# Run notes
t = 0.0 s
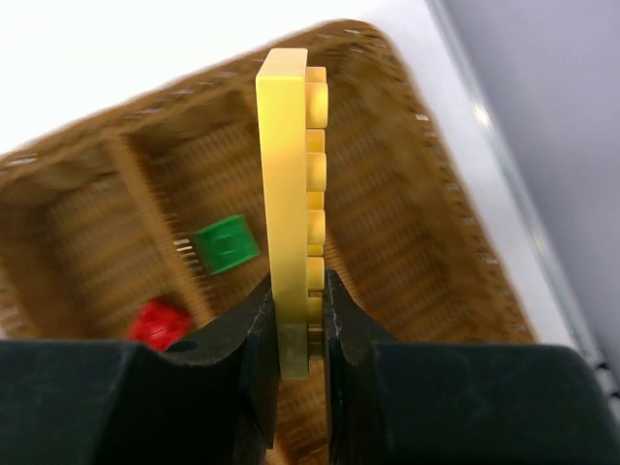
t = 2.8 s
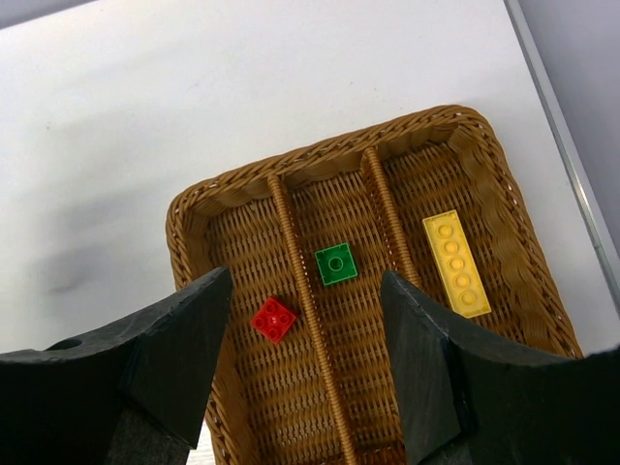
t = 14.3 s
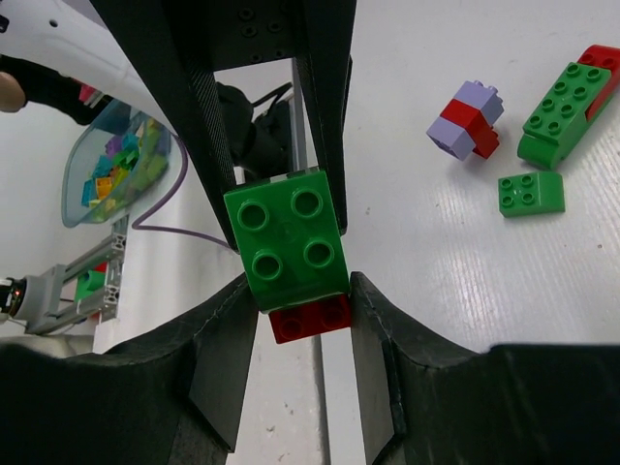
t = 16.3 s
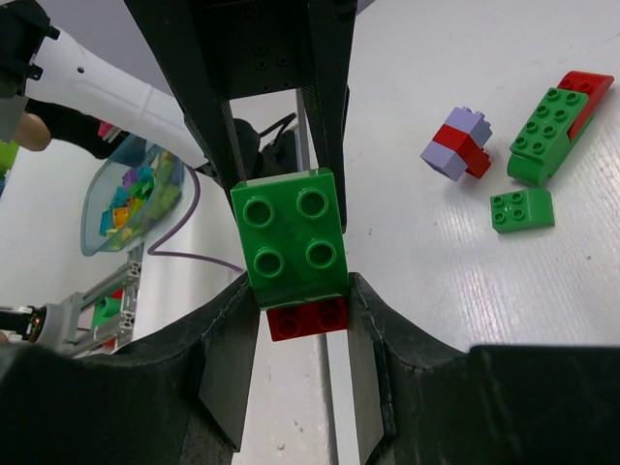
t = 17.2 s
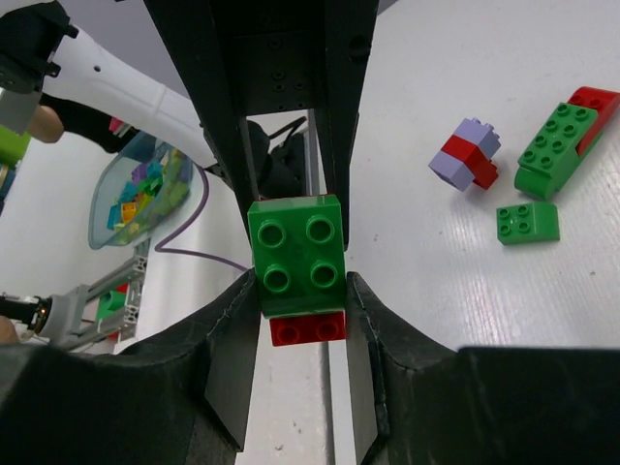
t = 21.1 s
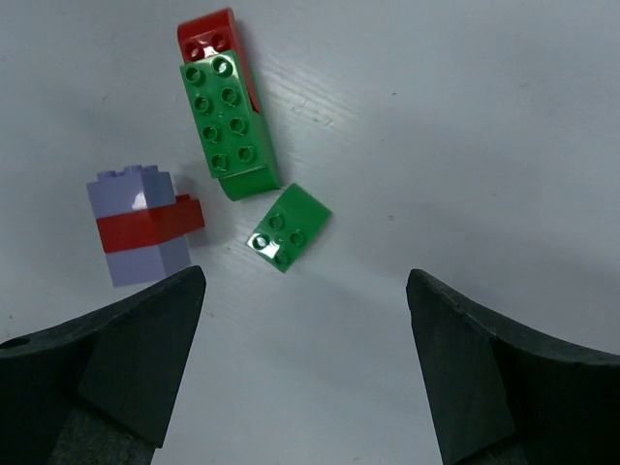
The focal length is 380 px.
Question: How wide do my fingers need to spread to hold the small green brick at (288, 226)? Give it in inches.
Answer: 1.2 inches

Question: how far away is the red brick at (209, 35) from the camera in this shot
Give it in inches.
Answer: 8.2 inches

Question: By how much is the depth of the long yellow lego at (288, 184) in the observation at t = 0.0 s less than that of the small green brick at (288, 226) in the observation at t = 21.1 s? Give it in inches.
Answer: 5.5 inches

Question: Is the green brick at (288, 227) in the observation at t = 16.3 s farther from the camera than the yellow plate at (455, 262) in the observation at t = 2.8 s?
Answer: no

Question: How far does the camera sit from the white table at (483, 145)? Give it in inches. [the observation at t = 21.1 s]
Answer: 8.9 inches

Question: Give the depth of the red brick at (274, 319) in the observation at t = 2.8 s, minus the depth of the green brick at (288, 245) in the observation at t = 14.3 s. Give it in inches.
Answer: 8.5 inches

